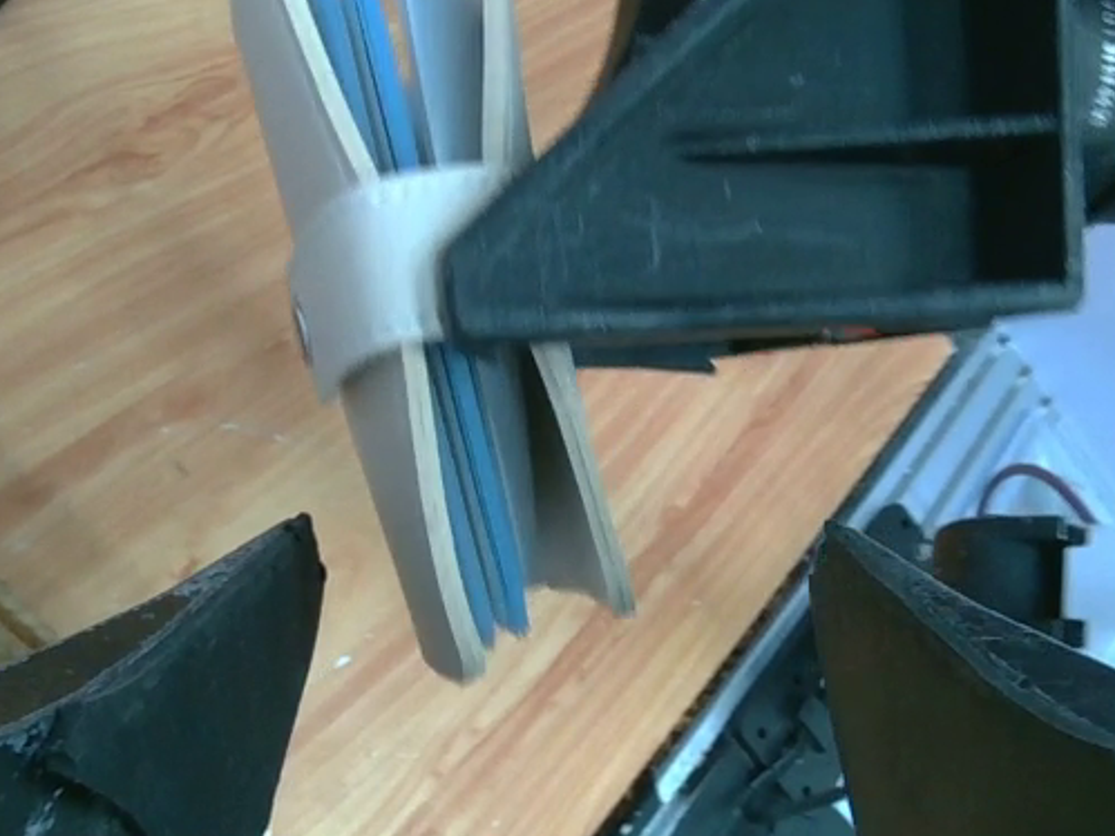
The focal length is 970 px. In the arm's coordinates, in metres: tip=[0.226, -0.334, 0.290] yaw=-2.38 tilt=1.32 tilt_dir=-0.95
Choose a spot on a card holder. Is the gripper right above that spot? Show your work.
Card holder: at (425, 331)
Spot straight below the gripper: (215, 714)
Offset right in the image ≈ -0.034 m (measured in the arm's xy plane; from this camera angle, the point appears right of the landing spot)
Offset up in the image ≈ 0.017 m
Image right, in the arm's axes = (cos(yaw), sin(yaw)) = (cos(-2.38), sin(-2.38)) = (-0.724, -0.690)
Image up, in the arm's axes = (-sin(yaw), cos(yaw)) = (0.690, -0.724)
Move = offset right × image right + offset up × image up = -0.034 × (-0.724, -0.690) + 0.017 × (0.690, -0.724) = (0.036, 0.011) m
New position = tip + move = (0.226, -0.334) + (0.036, 0.011) = (0.262, -0.323) m
Distance to move = √(0.036² + 0.011²) = 0.038 m
Lined up (within 0.02 m)? 0.038 ≥ 0.02, so no
